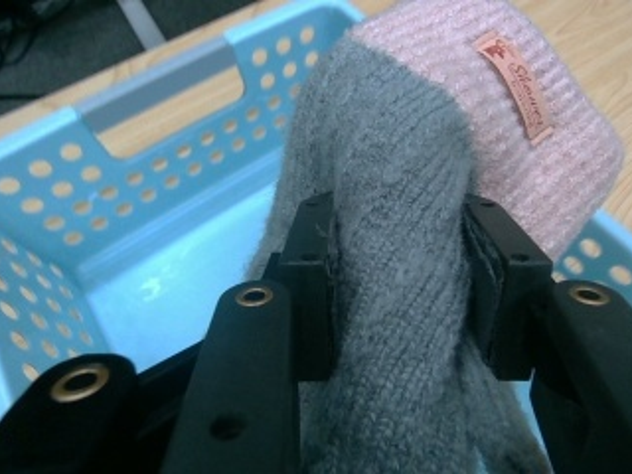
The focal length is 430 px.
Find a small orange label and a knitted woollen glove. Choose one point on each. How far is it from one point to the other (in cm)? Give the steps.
Small orange label: at (498, 52), depth ~ 10.1 cm
Knitted woollen glove: at (409, 137), depth ~ 9.0 cm
Gap in the image plane ~ 3.2 cm
Depth gap = 10.1 - 9.0 = 1.1 cm
Total distance = sqrt(gap in the image plane**2 + depth gap**2) = sqrt(3.2**2 + 1.1**2) = 3.4 cm
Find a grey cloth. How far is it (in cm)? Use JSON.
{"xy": [411, 409], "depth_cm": 7.8}
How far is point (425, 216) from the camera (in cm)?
8.7
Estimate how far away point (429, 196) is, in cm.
8.8
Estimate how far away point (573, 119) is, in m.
0.106
